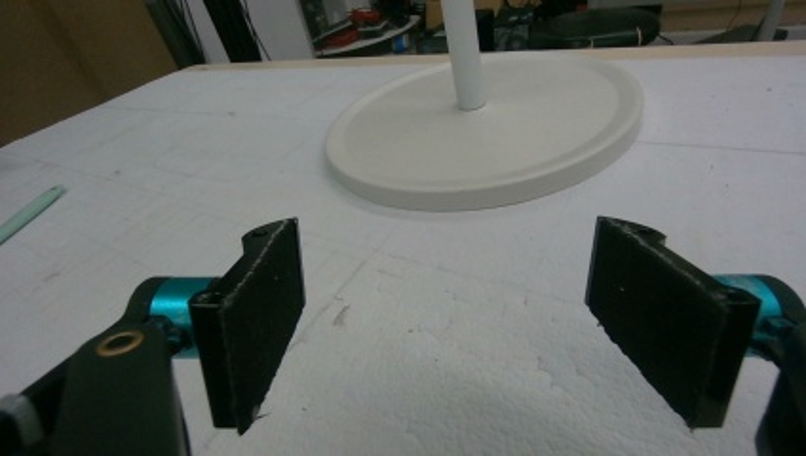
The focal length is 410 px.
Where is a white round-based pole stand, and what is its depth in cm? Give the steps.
Location: (426, 156)
Edges: (327, 158), (640, 106)
Apparent size = sqrt((640 - 327)**2 + (158 - 106)**2) = 317 px
Actual size ~ 18.5 cm
Depth = focal length * actual size / apparent size = 410 * 18.5 / 317 = 23.9 cm
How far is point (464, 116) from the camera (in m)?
0.267
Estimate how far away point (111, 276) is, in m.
0.230
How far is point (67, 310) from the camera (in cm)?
21.4
